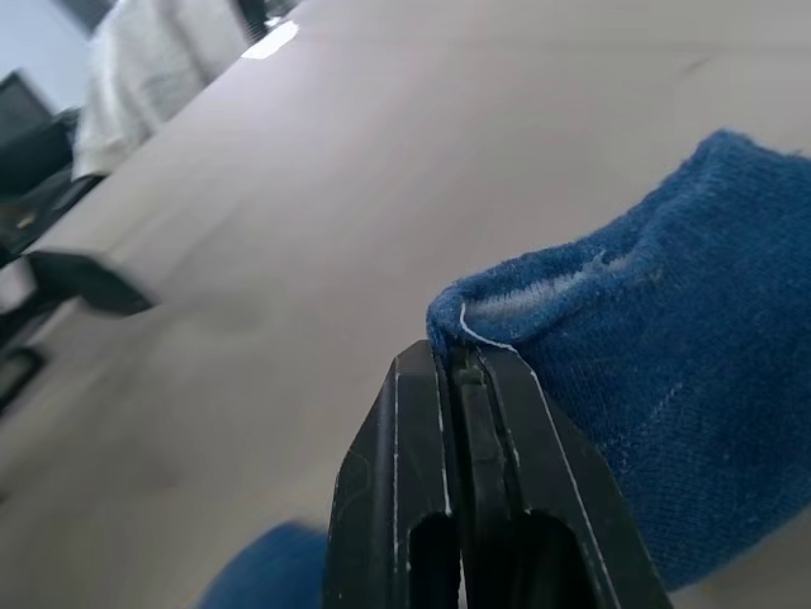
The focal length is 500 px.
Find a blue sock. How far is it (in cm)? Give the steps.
Pixel: (663, 326)
Opposite edges: (606, 225), (776, 524)
Size in the image = √((776 − 606)² + (524 − 225)²) = 344 px
Physical size ≈ 6.2 cm
Depth = focal length × physical size / size in the image = 500 × 6.2 / 344 = 9.0 cm
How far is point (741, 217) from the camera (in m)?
0.096
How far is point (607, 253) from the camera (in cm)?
9.9
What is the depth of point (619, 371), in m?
0.090
